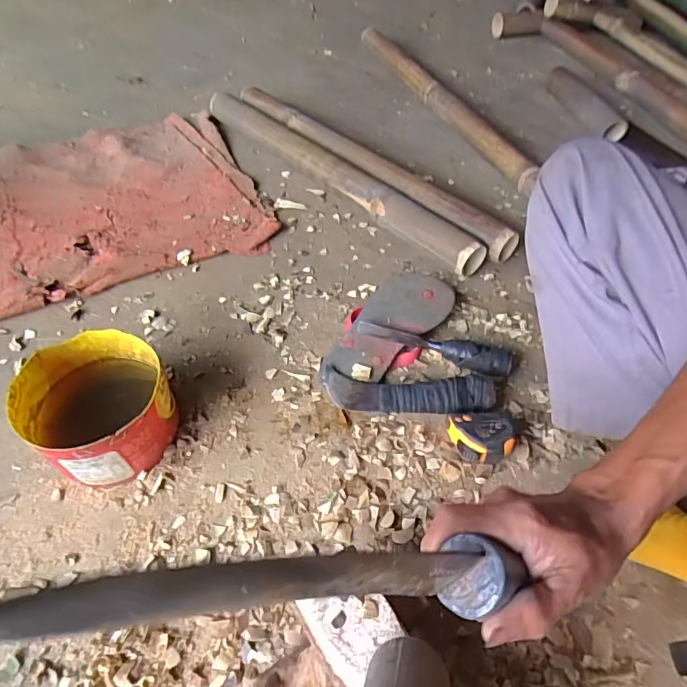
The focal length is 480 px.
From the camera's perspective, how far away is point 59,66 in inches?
47.58

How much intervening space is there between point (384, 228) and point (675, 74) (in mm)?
704

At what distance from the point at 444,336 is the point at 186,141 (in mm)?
663

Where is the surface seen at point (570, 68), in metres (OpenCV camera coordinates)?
(0.497, -0.602, 1.056)

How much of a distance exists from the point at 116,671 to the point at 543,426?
0.507 meters

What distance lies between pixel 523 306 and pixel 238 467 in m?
0.452

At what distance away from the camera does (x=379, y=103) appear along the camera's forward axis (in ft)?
3.480

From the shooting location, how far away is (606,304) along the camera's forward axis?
0.409 metres

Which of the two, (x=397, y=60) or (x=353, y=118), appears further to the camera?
(x=397, y=60)

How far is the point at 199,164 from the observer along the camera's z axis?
35.72 inches

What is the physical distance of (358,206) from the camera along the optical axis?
0.805 metres

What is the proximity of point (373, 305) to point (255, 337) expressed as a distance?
6.63 inches

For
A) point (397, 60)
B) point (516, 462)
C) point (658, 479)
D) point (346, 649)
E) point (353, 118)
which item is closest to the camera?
point (658, 479)

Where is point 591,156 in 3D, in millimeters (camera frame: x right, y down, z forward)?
(207, -156, 403)

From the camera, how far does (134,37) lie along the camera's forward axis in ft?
4.433

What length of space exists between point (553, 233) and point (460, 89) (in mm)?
854

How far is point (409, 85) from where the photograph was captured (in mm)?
1064

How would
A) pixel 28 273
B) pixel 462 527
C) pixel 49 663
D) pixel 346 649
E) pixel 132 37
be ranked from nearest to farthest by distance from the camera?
pixel 462 527 < pixel 346 649 < pixel 49 663 < pixel 28 273 < pixel 132 37

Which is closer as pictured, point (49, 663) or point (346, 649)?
point (346, 649)

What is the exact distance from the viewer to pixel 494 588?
0.809 ft

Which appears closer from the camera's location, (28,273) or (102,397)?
(102,397)

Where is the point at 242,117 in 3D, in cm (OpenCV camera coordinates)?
(-20.0, -44.8, 96.0)

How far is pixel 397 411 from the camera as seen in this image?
58.8 centimetres
